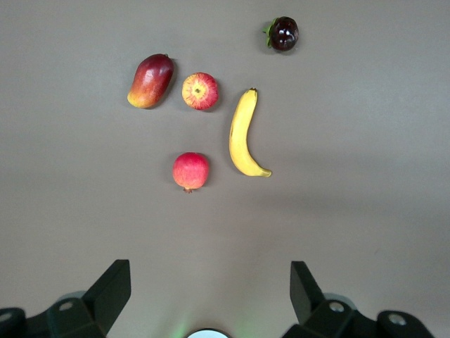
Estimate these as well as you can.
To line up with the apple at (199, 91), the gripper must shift left.
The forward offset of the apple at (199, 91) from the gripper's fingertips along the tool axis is 0.383 meters.
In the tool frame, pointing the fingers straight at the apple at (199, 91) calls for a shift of 0.045 meters left and 0.185 meters up.
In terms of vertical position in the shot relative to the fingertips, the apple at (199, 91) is further up.
